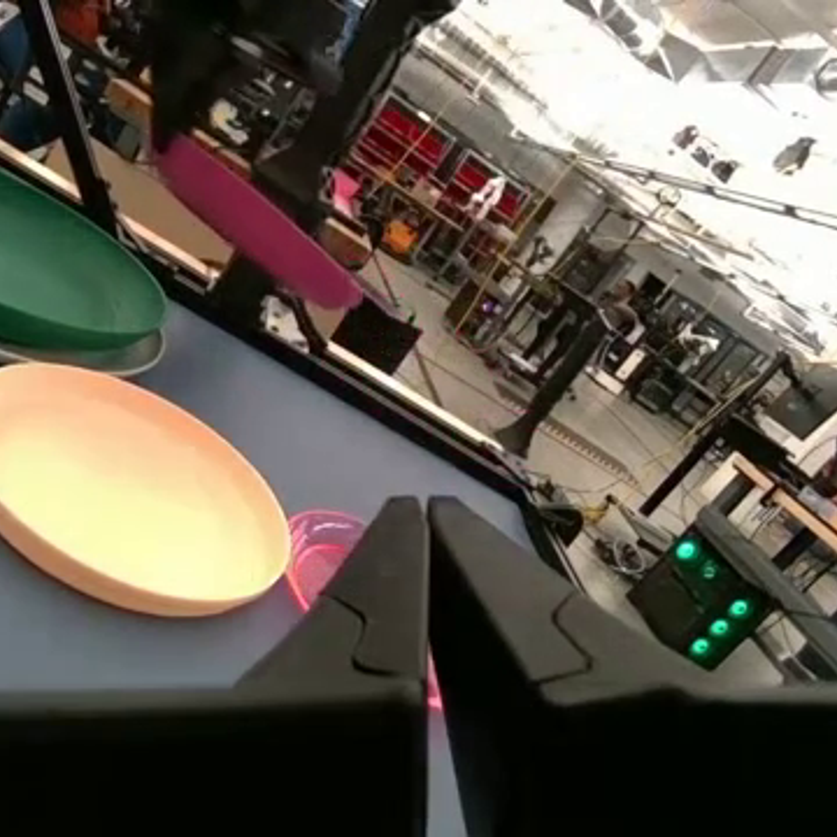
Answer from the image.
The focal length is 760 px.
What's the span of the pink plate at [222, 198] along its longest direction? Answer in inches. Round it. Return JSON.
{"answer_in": 6}
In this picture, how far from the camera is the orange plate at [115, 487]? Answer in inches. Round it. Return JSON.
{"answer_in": 16}
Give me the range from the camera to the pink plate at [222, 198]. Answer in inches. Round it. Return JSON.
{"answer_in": 19}
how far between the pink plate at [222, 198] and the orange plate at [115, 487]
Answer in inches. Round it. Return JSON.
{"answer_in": 8}
